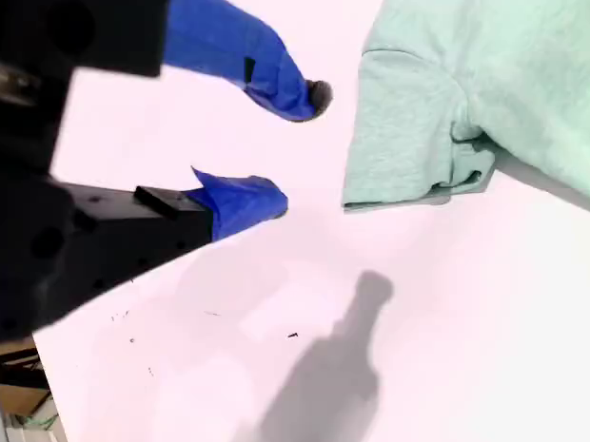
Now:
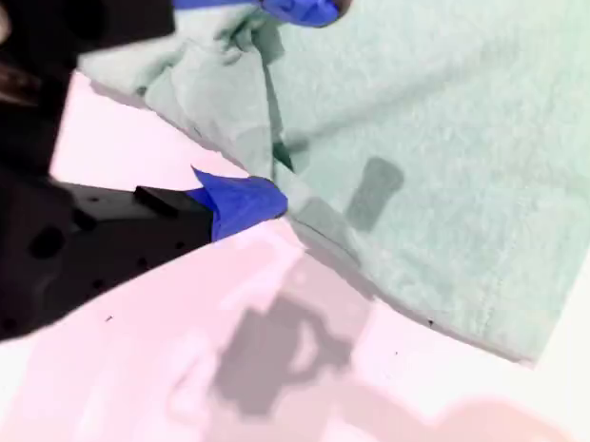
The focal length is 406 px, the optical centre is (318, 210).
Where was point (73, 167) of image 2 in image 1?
[290, 163]
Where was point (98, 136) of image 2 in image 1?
[329, 134]
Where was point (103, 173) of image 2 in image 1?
[328, 176]
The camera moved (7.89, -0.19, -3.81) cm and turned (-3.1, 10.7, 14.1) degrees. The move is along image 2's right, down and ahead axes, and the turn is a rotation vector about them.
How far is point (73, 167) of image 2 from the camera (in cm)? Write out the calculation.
Match in image 1: (290, 163)
Lens distortion: too large to triangulate
Estimated depth ≈ 23.5 cm
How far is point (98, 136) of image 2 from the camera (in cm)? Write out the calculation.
Match in image 1: (329, 134)
Lens distortion: too large to triangulate
Estimated depth ≈ 23.1 cm
